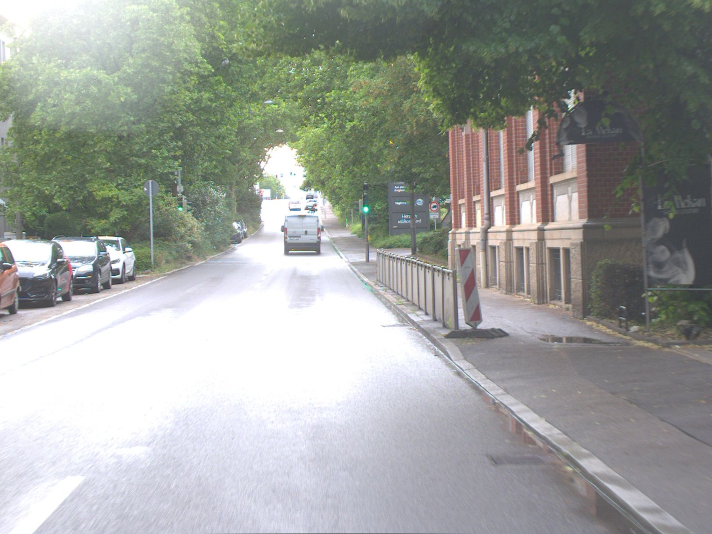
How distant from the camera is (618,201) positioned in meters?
23.2

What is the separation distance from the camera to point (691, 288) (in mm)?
20303

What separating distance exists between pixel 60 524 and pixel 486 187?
32.6 m

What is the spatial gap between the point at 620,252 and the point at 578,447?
40.3 feet

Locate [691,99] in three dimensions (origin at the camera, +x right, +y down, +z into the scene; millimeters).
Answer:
(4253, -2103, 19407)

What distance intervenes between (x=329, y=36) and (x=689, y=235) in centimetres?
513

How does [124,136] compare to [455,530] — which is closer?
[455,530]

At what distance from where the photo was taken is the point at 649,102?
20.7 m

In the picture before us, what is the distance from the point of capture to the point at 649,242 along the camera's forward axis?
75.7 ft

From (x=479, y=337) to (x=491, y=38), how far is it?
187 inches

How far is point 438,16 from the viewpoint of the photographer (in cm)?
1713

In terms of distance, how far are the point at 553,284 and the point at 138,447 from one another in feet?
56.3

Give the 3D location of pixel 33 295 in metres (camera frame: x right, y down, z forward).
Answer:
(-6.67, 0.59, 31.45)

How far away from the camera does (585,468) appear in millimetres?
10261

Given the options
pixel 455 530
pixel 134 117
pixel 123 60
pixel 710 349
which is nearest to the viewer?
pixel 455 530

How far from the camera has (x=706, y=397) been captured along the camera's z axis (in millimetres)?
13287

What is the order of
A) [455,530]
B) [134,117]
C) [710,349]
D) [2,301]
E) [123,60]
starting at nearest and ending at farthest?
[455,530] < [710,349] < [2,301] < [134,117] < [123,60]

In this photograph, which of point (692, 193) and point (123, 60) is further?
point (123, 60)

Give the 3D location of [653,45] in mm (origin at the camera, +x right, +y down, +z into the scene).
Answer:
(3307, -2450, 17022)

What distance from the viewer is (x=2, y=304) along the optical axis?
28.6m

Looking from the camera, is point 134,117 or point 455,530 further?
point 134,117

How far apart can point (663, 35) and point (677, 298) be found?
406 cm

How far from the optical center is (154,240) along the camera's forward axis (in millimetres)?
58101
